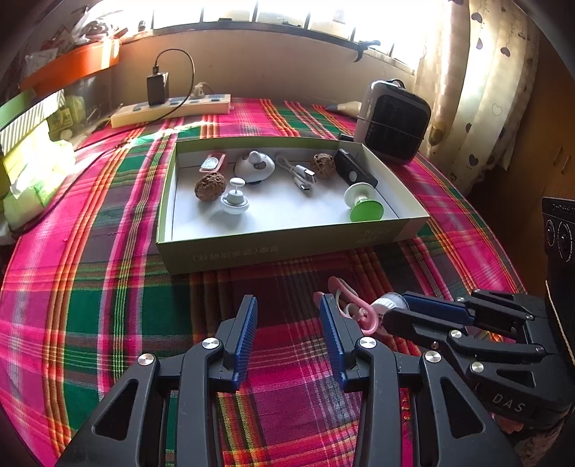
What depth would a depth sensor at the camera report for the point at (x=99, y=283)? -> 12.5 centimetres
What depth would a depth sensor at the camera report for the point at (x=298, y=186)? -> 22.9 centimetres
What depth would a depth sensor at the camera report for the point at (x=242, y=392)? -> 10.6 centimetres
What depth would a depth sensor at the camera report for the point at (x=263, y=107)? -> 41.7 centimetres
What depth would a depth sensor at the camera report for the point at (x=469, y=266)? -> 21.2 centimetres
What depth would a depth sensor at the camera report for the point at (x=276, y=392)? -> 11.0 centimetres
